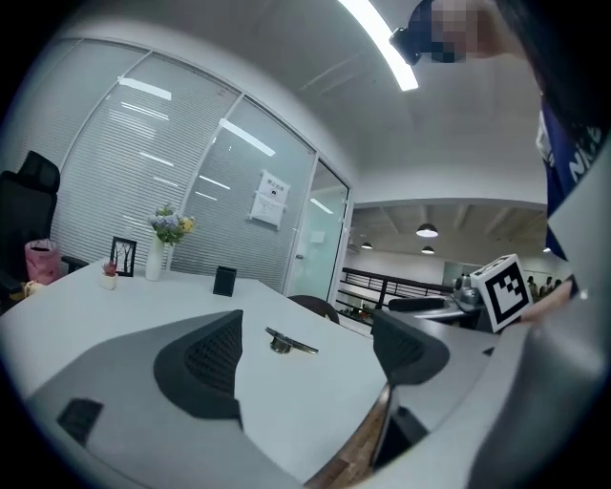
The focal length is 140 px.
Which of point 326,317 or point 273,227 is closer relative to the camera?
point 326,317

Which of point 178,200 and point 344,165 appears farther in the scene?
point 344,165

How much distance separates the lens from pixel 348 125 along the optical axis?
2116mm

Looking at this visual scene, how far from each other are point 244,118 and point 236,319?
5.289ft

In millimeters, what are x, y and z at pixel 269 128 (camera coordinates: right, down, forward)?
(-383, -1175, 1204)

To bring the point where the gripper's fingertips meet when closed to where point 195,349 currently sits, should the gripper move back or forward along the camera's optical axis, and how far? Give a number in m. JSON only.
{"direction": "back", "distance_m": 0.068}

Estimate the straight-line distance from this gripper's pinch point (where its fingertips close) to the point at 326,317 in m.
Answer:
1.142

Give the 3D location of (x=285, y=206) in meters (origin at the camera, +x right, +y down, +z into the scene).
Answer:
(-0.223, -0.389, 1.450)

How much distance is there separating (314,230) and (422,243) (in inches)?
207.75

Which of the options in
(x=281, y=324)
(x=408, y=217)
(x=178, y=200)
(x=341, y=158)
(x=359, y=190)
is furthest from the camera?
(x=408, y=217)

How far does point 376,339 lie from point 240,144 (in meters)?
1.474

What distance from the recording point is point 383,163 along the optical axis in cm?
223.3

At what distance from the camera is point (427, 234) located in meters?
2.927

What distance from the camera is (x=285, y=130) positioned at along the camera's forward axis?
1.339 metres

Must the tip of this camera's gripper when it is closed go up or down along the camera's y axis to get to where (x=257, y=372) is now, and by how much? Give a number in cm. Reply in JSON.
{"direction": "down", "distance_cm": 20.6}

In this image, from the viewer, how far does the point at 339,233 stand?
225.9 cm

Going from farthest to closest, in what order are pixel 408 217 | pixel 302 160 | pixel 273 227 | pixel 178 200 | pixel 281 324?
pixel 408 217 > pixel 302 160 > pixel 273 227 > pixel 178 200 > pixel 281 324

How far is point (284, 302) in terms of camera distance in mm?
707

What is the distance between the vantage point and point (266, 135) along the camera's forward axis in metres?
1.196

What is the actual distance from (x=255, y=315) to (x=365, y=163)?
3.020 meters

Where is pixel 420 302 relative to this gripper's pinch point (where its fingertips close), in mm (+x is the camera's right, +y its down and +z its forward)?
(163, 35, 68)

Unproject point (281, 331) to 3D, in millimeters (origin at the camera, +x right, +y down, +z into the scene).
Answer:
(-84, 280, 416)

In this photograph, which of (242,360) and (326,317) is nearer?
(242,360)

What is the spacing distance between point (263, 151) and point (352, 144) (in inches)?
76.31

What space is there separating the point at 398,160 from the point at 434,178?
0.705m

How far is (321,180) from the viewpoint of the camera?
6.085ft

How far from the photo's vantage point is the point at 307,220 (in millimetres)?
1736
